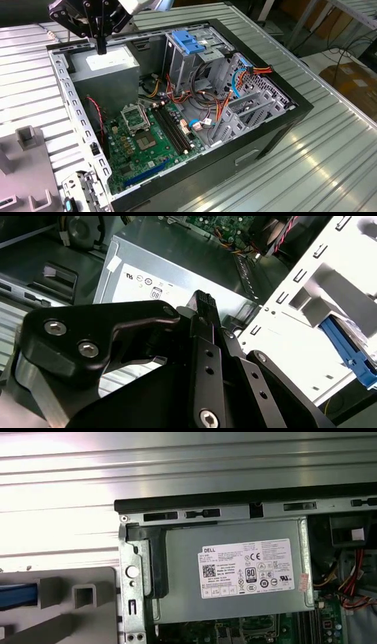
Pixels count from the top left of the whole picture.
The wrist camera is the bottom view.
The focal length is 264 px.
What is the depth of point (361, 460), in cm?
38.9
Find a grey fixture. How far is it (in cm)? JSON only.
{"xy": [80, 636], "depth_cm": 35.9}
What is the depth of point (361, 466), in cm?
38.8
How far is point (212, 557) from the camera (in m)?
0.216
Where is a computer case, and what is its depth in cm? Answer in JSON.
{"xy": [133, 602], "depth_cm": 19.8}
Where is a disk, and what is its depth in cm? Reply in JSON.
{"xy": [13, 596], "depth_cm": 28.8}
